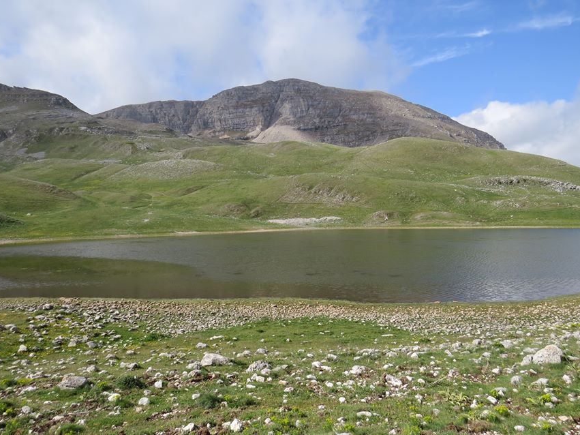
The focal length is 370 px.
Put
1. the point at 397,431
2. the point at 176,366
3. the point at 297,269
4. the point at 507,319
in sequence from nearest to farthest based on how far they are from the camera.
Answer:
1. the point at 397,431
2. the point at 176,366
3. the point at 507,319
4. the point at 297,269

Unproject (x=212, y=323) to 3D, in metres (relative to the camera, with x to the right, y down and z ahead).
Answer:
(-6.38, 8.82, 30.64)

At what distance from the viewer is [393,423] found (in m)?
11.1

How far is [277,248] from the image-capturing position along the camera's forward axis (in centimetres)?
7874

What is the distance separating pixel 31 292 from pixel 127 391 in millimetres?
40953

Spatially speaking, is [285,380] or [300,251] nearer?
[285,380]

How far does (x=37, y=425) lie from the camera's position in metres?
11.8

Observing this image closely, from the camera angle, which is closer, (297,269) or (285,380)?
(285,380)

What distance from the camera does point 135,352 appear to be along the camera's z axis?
2200 cm

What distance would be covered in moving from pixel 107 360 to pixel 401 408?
15503 mm

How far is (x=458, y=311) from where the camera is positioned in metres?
34.1

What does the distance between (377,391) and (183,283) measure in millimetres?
40033

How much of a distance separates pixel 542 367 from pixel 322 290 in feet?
103

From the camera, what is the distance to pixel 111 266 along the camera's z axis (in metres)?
63.3

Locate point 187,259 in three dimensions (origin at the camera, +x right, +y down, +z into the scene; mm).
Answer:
(-19015, 7829, 68347)

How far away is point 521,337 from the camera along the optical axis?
2200cm

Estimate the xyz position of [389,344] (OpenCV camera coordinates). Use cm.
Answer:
(617, 791, 2293)

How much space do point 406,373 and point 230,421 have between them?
25.2ft

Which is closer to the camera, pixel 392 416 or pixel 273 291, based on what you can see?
pixel 392 416

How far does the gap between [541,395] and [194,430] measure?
11.2 metres

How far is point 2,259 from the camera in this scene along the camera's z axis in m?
70.7

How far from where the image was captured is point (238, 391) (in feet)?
46.9

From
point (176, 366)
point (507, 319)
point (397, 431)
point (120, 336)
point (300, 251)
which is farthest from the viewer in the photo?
point (300, 251)
